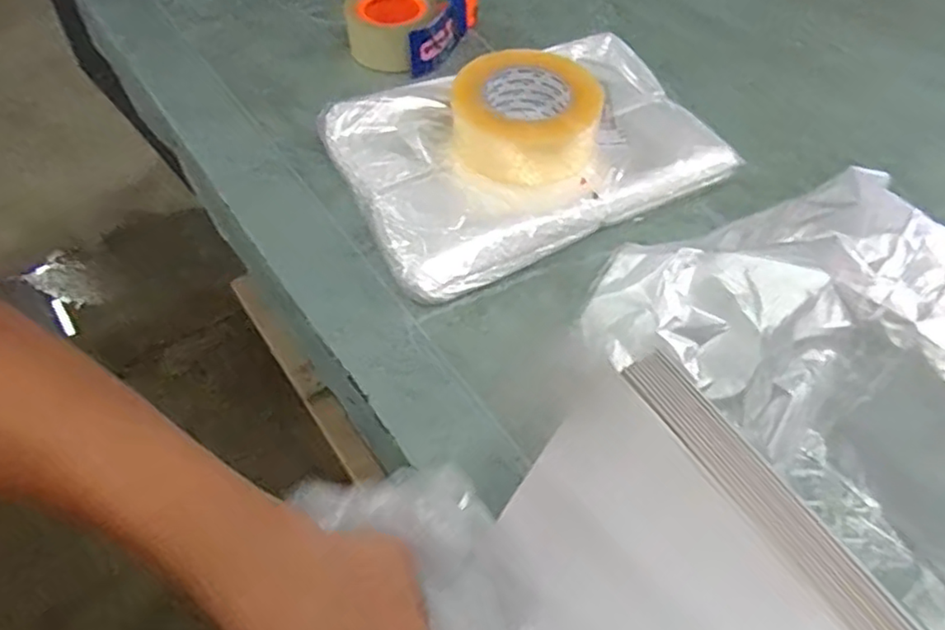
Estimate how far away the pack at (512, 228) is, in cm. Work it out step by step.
Edge pixels: (392, 276), (715, 132)
True span ≈ 33.4 cm
Span in pixels = √((715 - 392)² + (276 - 132)²) = 354 px
Focal length ≈ 650 px
Distance = focal length · true span / span in pixels = 650 · 33.4 / 354 = 61.3 cm
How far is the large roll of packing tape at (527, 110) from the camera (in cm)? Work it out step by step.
Edge pixels: (450, 108), (604, 108)
True span ≈ 14.0 cm
Span in pixels = 604 - 450 = 154 px
Distance = focal length · true span / span in pixels = 650 · 14.0 / 154 = 59.1 cm
